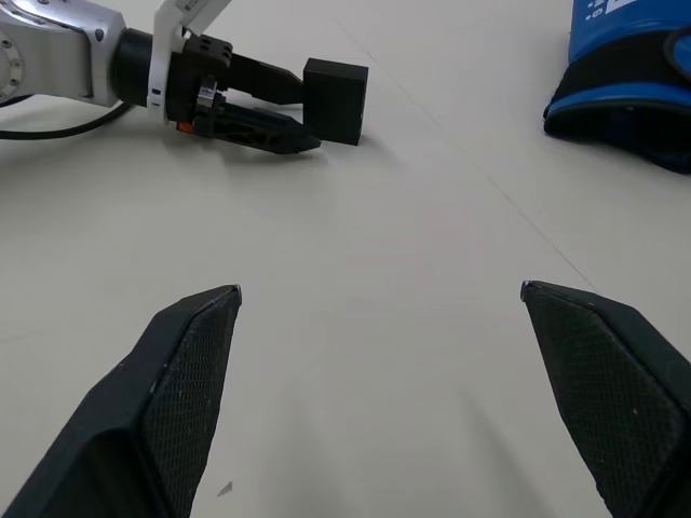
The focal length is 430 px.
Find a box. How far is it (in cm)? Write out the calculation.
Position in the image: (337, 99)
Endpoints: (327, 140), (337, 61)
Apparent span = √((337 − 327)² + (140 − 61)²) = 80 px
Real span ≈ 5.5 cm
Distance from the camera = focal length × real span / apparent span = 430 × 5.5 / 80 = 29.6 cm
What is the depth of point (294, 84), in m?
0.32
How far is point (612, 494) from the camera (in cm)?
7.0
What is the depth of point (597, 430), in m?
0.07
